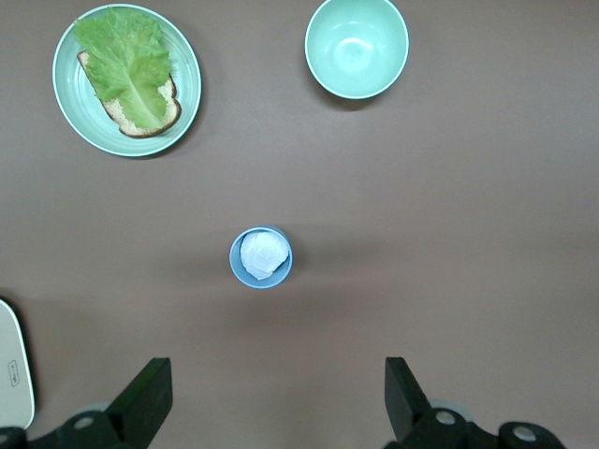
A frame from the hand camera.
Is pixel (363, 179) in excess of 10 in from the lens? Answer yes or no.
yes
Check whether the distance from the camera to pixel (198, 96) exceeds 9 in. Answer yes or no.
yes
what depth is pixel (439, 329) at
23.2 in
